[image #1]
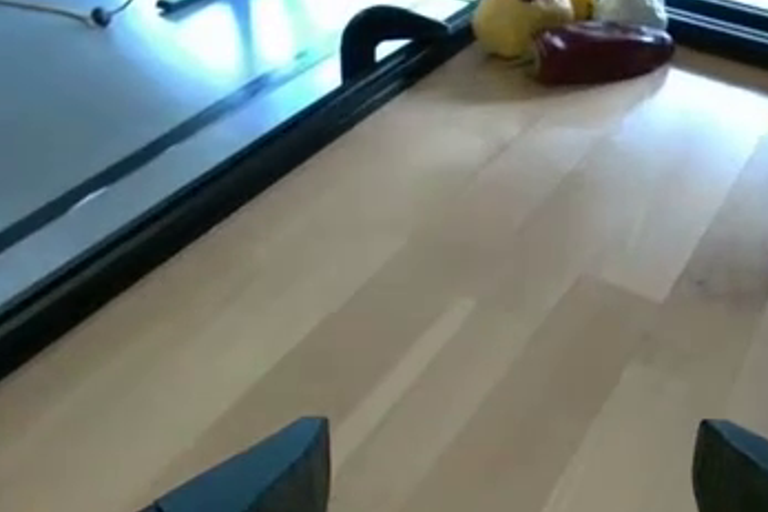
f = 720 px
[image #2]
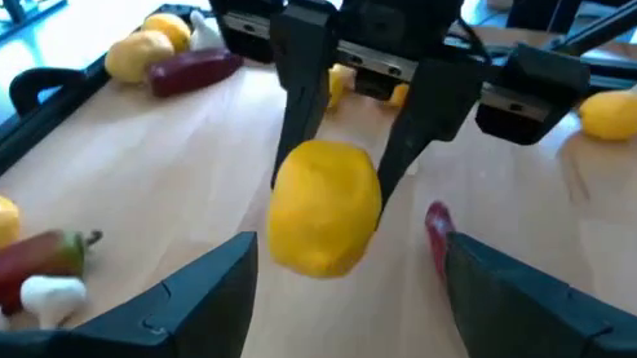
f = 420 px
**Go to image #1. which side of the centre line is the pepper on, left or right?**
right

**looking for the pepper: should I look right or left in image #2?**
left

